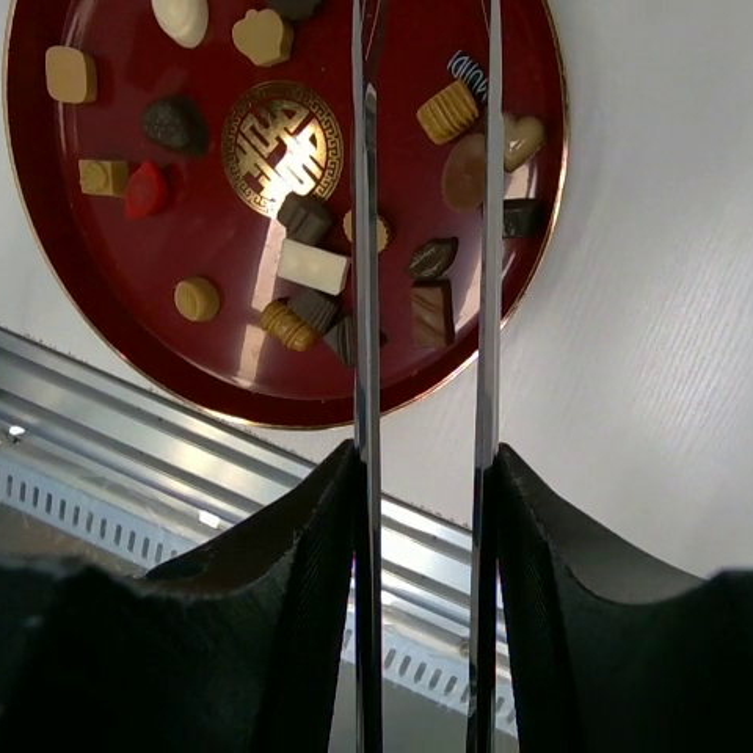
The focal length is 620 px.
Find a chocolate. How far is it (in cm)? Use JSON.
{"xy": [432, 259], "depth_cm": 31.5}
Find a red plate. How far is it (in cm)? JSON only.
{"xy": [118, 265], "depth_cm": 36.5}
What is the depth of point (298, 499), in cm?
10.1
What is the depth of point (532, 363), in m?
0.336
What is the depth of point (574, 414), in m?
0.339
